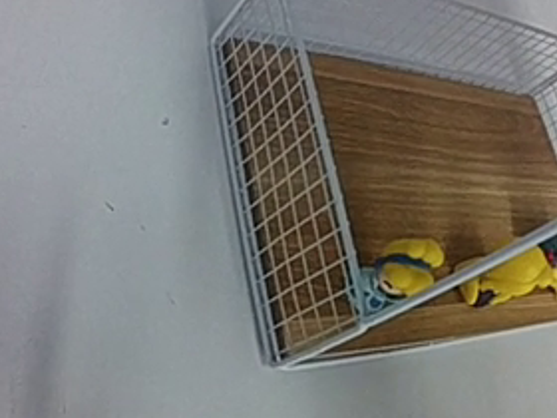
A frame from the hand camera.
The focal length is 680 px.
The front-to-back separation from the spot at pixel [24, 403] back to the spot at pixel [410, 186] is 15 cm.
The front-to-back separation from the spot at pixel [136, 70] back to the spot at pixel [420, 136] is 8 cm.
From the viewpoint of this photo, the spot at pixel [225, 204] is 36 cm away.
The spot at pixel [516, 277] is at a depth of 37 cm.
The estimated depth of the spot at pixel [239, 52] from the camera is 39 cm.
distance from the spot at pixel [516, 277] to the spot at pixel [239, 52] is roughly 21 cm
